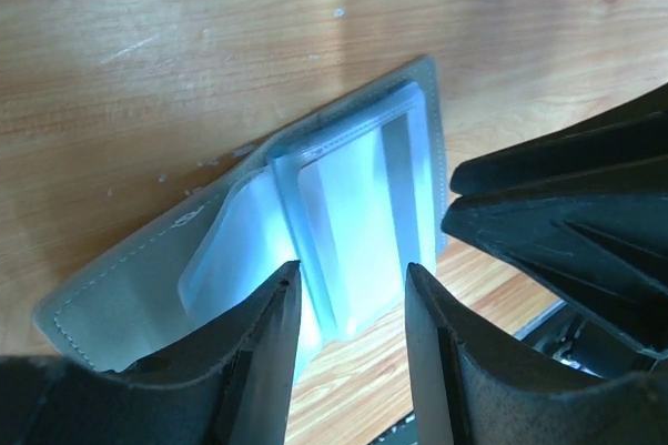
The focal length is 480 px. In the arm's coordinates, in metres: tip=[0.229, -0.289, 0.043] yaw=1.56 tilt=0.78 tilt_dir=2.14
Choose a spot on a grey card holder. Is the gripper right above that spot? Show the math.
Grey card holder: pixel (329, 201)
Spot straight below the gripper: (303, 237)
Error right in the image ≈ 0.011 m
Error up in the image ≈ 0.011 m
Image right, in the arm's axes = (cos(yaw), sin(yaw)) = (cos(1.56), sin(1.56)) = (0.011, 1.000)
Image up, in the arm's axes = (-sin(yaw), cos(yaw)) = (-1.000, 0.011)
Move = error right × image right + error up × image up = 0.011 × (0.011, 1.000) + 0.011 × (-1.000, 0.011) = (-0.011, 0.011) m
Goal = tip + move = (0.229, -0.289) + (-0.011, 0.011) = (0.218, -0.278) m
Length of the move = √((-0.011)² + 0.011²) = 0.016 m
Lined up (within 0.02 m)? 0.016 < 0.02, so yes
